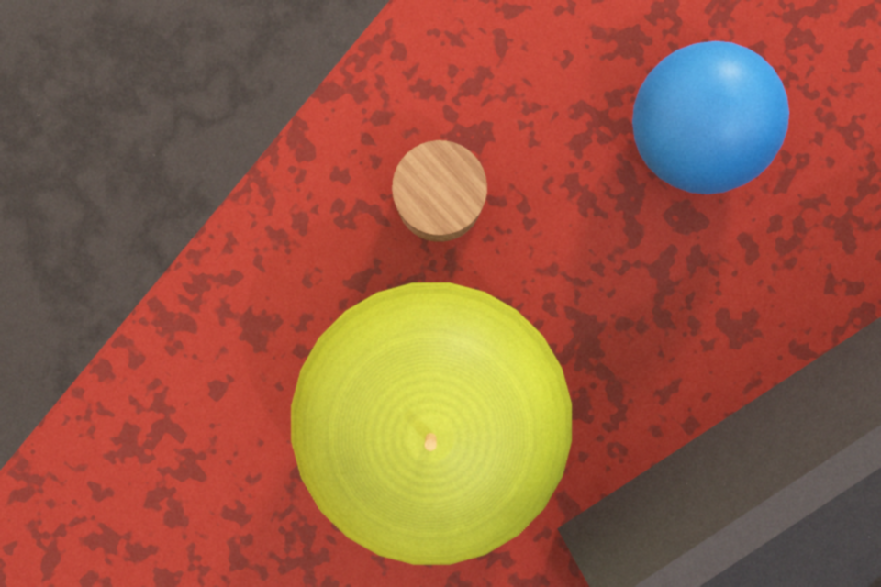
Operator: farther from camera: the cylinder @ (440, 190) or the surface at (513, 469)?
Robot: The cylinder @ (440, 190).
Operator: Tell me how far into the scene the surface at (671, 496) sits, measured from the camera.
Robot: Roughly 24.4 cm.
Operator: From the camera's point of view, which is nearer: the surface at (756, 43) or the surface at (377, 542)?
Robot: The surface at (377, 542).
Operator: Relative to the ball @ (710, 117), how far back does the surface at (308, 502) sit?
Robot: Roughly 3.9 cm.
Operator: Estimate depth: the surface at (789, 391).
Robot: Roughly 26.7 cm.
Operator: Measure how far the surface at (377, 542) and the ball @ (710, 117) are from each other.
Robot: Roughly 13.9 cm.
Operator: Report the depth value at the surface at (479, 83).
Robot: Roughly 28.1 cm.
